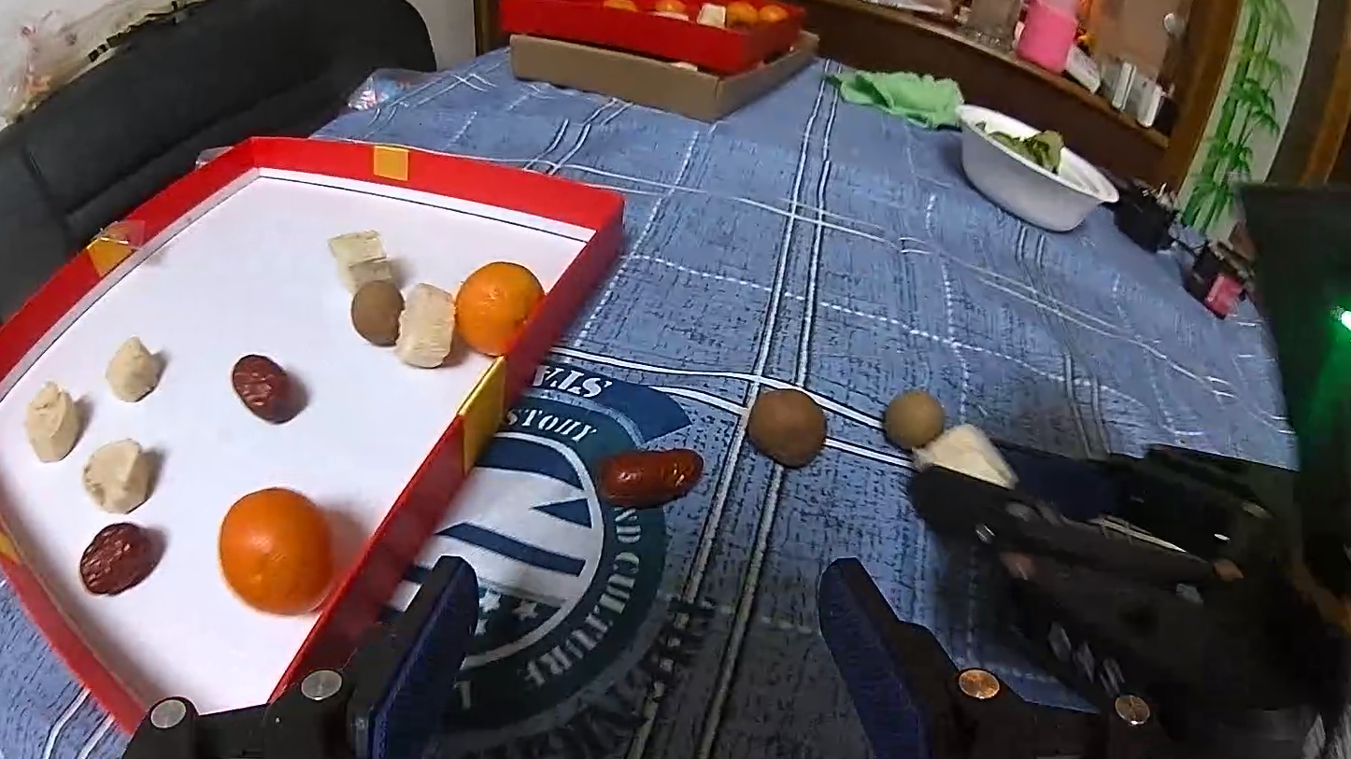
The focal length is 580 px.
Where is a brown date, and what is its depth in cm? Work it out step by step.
Location: (632, 479)
Edge pixels: (599, 480), (699, 476)
Apparent size = √((699 − 599)² + (480 − 476)²) = 100 px
Actual size ≈ 3.0 cm
Distance = focal length × actual size ÷ apparent size = 580 × 3.0 ÷ 100 = 17.4 cm
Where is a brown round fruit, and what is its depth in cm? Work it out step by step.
Location: (788, 424)
Edge pixels: (772, 458), (804, 393)
Apparent size = √((804 − 772)² + (458 − 393)²) = 72 px
Actual size ≈ 2.3 cm
Distance = focal length × actual size ÷ apparent size = 580 × 2.3 ÷ 72 = 18.5 cm
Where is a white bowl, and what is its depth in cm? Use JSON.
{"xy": [1053, 201], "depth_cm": 31.3}
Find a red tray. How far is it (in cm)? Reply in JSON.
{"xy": [565, 11], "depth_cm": 39.6}
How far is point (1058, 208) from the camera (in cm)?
31.7
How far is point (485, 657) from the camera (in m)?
0.135
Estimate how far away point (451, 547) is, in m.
0.155
